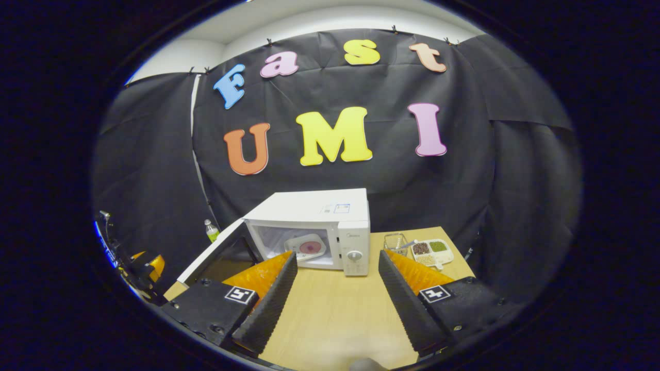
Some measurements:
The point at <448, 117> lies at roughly 61.0 cm from the camera.
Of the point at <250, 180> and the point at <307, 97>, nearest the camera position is the point at <307, 97>.
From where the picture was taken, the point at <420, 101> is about 63.1 cm away.
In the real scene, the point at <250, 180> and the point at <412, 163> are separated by 88.6 cm, point to point.
